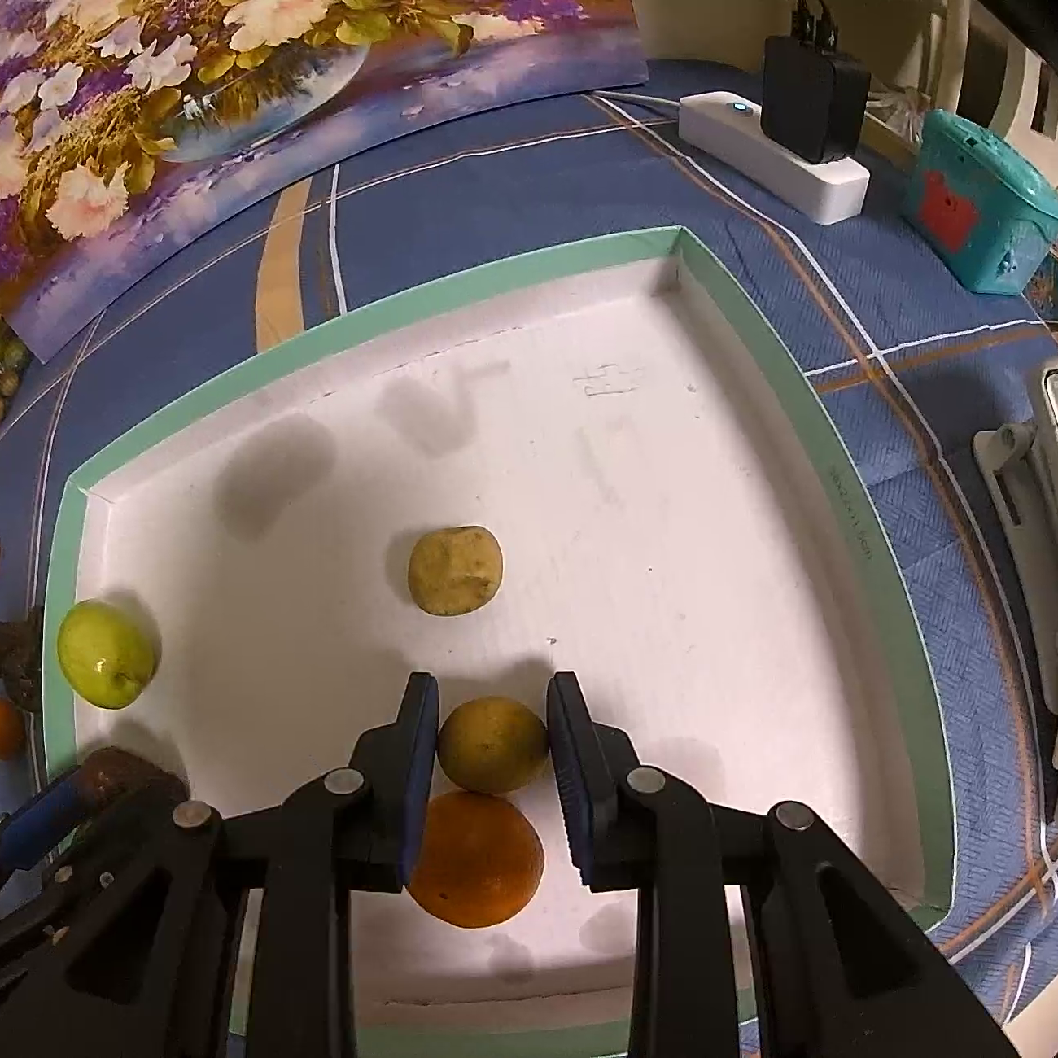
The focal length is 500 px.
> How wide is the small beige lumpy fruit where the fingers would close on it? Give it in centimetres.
2.5 cm
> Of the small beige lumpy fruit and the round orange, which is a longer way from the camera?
the small beige lumpy fruit
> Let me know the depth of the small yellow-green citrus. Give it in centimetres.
10.8 cm
